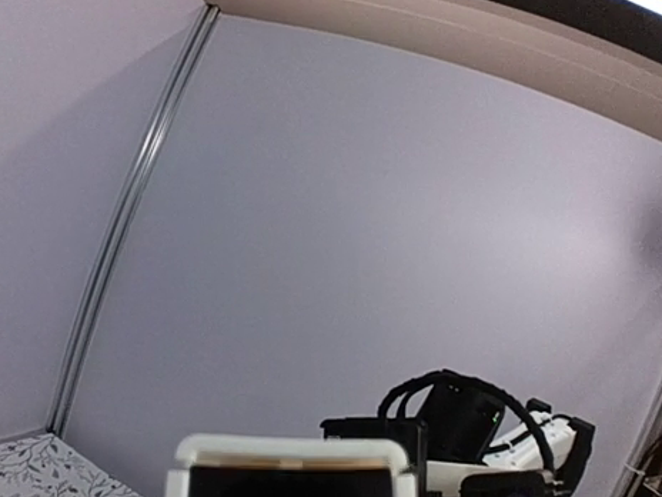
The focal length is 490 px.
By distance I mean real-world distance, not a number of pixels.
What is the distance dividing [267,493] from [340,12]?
2665 millimetres

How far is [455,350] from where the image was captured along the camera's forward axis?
75.3 cm

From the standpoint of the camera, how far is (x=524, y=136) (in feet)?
2.547

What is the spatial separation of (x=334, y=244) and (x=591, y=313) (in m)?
0.445

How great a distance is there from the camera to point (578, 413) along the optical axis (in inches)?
27.50

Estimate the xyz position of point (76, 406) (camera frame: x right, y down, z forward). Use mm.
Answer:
(-518, 324, 866)

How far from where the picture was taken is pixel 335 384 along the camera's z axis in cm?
77.9

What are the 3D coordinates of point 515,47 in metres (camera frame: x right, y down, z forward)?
(0.941, -1.002, 2.201)

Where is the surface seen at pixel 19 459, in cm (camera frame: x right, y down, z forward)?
(-53.2, 36.4, 66.4)

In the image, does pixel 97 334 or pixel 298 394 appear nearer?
pixel 298 394

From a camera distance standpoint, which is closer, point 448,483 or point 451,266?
point 448,483

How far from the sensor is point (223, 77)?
0.896m

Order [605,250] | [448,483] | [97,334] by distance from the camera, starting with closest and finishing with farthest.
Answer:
[448,483] → [605,250] → [97,334]

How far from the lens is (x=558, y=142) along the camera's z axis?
76.4 cm

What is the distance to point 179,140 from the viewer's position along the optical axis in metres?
0.897

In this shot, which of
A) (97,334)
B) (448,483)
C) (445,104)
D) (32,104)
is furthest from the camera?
(97,334)

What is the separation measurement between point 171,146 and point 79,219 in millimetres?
232

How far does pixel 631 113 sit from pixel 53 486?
8.691ft

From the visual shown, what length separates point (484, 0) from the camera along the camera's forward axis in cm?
220.6

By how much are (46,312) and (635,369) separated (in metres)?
1.024

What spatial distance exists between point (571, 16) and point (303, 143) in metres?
2.044

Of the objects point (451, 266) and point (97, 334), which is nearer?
point (451, 266)

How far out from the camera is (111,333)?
0.870m
